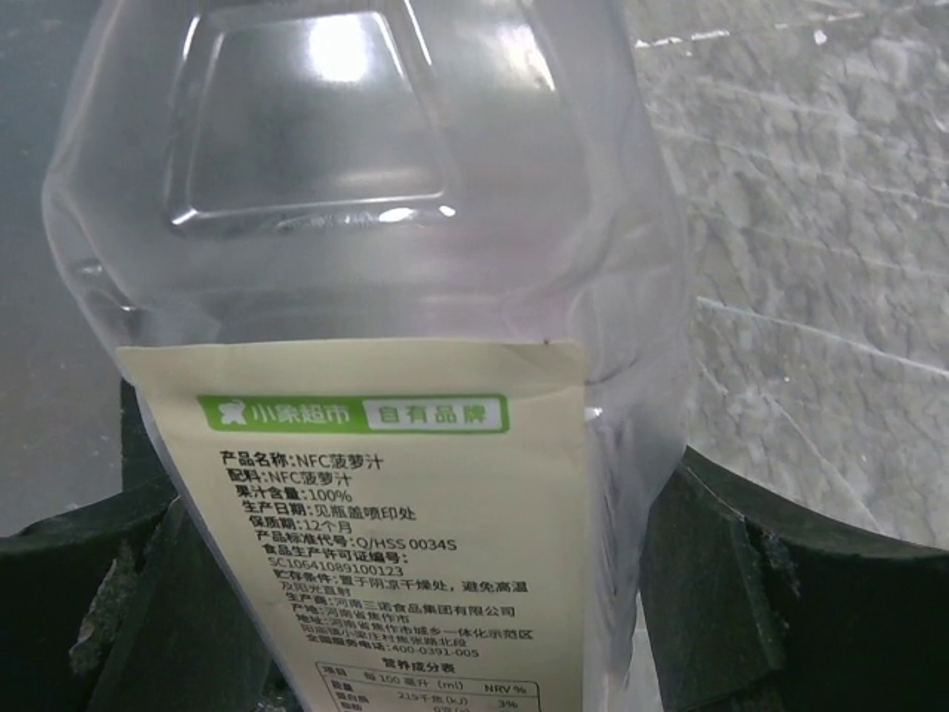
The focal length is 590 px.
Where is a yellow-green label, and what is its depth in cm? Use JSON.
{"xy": [232, 414], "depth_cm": 6.5}
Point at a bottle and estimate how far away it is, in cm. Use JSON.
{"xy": [334, 169], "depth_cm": 31.9}
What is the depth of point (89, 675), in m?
0.07
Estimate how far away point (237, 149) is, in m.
0.32
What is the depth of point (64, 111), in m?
0.33
